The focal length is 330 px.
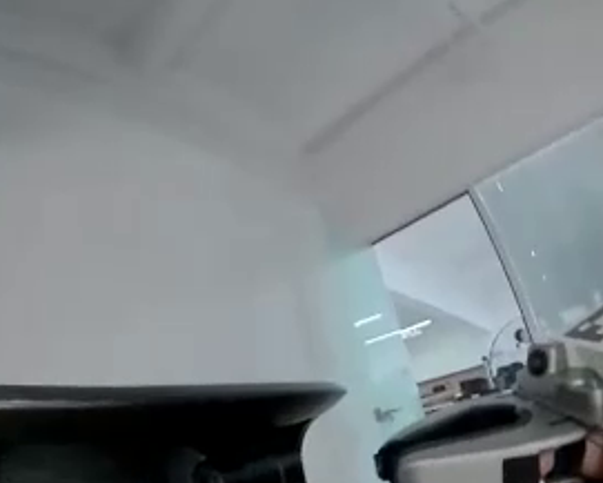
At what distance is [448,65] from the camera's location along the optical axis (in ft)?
8.837

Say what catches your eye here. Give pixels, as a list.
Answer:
- backrest (125, 430)

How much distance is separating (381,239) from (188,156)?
1676 mm

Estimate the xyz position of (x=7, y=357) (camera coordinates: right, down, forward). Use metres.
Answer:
(-0.884, 0.302, 0.743)

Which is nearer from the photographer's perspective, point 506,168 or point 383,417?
point 383,417

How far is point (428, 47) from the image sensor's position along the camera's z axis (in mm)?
2715

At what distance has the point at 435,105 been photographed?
2717 millimetres

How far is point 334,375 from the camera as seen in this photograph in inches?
70.71

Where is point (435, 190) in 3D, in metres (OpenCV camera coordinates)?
(1.045, -0.425, 2.678)

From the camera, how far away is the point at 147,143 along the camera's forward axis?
1715mm

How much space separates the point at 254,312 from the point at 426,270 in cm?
172.2

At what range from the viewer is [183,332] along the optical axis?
1.266 metres

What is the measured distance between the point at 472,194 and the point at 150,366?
257.5 centimetres

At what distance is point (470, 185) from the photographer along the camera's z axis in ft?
8.480

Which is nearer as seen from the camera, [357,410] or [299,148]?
[357,410]

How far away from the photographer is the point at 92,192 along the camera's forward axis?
1300mm

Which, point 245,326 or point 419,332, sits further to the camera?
point 419,332

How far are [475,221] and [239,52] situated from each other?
7.129ft
